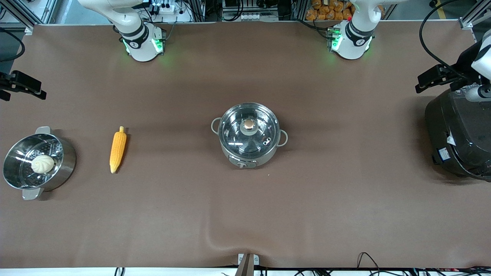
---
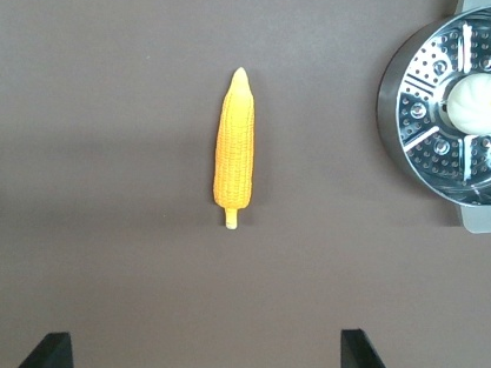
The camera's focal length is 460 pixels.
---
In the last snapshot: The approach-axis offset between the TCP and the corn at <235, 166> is 422 millimetres.
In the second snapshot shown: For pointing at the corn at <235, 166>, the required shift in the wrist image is up.
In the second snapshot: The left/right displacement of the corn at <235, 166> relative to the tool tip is 12 millimetres to the right.
